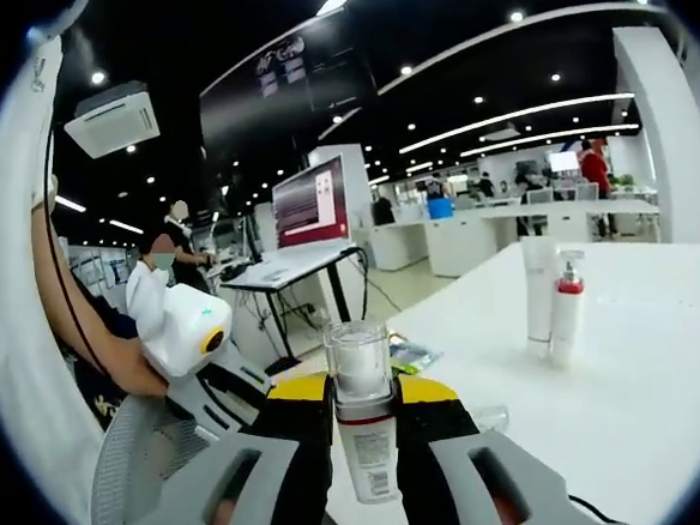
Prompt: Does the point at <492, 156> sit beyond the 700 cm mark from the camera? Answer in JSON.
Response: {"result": false}

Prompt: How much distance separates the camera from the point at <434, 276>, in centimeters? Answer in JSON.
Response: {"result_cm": 318.0}

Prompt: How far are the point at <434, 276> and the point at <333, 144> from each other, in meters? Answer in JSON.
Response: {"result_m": 3.353}

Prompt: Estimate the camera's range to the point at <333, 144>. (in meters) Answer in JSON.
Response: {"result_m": 4.766}

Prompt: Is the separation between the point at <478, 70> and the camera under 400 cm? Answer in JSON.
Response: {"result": true}

